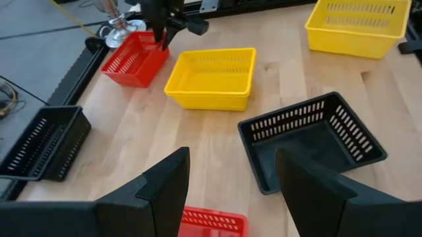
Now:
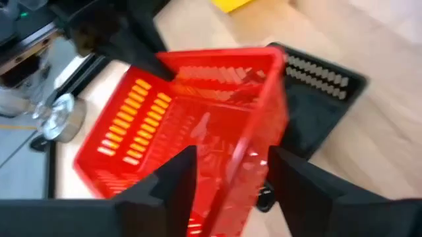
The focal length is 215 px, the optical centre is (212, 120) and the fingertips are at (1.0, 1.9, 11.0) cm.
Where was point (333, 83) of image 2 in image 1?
[361, 146]
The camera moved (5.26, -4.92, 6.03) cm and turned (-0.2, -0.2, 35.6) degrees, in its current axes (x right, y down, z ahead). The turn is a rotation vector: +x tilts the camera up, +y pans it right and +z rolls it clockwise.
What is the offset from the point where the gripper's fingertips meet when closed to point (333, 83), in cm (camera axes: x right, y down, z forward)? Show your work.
In image 1: (361, 146)
Lens distortion: small
Without the rotation = (361, 146) rotated by (0.2, 0.2, -35.6) degrees = (349, 53)
Parallax in y = 53 - 83 = -30 px
Pixels from centre = 53 - 120 = -67 px
Depth = (focal length * move down - pixels from centre * move ahead) / parallax = (215 * (-4.92) - (-67) * 6.03) / (-30) = (-1057.8 - (-404.01)) / (-30) = -653.79 / (-30) = 21.8 cm
Right of the camera: about 12.4 cm
Down from the camera: about -3.9 cm
Offset = (right, down, depth) - fingertips = (12.4, -3.9, 21.8) - (1.0, 1.9, 11.0) = (11.4, -5.8, 10.8) cm
Is that point where the fingertips would close? no
